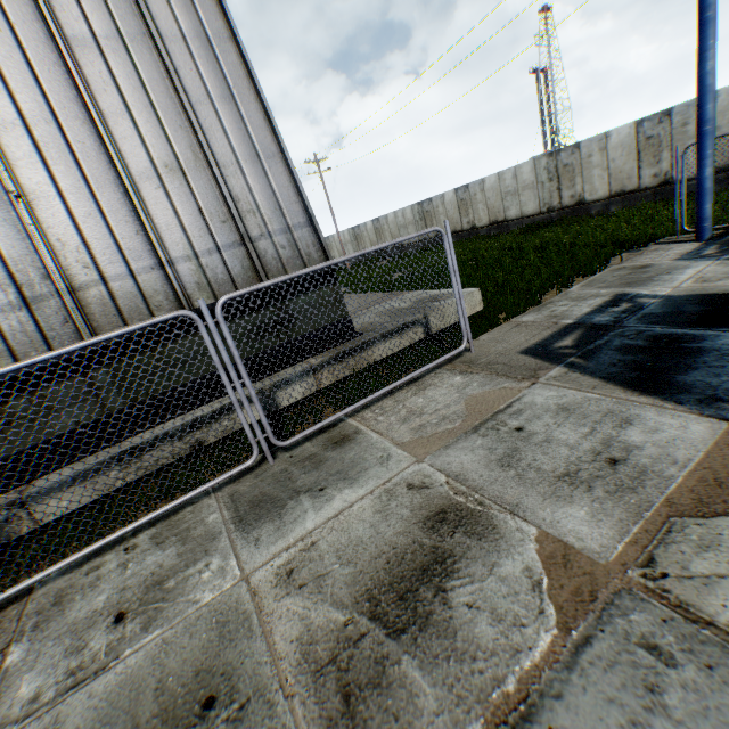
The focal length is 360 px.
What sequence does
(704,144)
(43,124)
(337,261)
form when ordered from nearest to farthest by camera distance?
(337,261) → (43,124) → (704,144)

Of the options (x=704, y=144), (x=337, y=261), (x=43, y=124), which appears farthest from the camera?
(x=704, y=144)

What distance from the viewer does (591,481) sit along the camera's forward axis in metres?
2.99

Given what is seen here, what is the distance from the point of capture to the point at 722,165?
46.8ft

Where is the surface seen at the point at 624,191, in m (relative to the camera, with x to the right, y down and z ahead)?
(12.31, -8.16, 17.23)

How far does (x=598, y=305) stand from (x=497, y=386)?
10.9ft

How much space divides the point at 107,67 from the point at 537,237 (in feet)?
49.4

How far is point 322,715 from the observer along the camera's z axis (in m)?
2.02

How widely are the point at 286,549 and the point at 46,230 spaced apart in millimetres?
5933

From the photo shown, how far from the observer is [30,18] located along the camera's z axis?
5578 mm

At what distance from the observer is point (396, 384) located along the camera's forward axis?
5543 mm

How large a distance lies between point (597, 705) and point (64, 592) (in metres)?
4.50

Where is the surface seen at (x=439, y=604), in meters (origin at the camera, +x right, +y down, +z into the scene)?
(0.49, 1.59, 2.41)

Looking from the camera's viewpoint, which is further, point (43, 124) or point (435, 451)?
point (43, 124)

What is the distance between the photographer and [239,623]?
2.71 meters

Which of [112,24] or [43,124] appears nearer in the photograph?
[43,124]

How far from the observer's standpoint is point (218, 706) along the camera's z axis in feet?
7.28

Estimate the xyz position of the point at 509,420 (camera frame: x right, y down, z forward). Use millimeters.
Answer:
(1639, 636, 4113)

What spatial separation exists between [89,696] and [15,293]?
211 inches

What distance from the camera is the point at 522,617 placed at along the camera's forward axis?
2191 mm

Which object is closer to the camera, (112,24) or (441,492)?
(441,492)

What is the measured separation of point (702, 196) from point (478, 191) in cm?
1717

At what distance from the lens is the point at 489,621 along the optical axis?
2.23 m
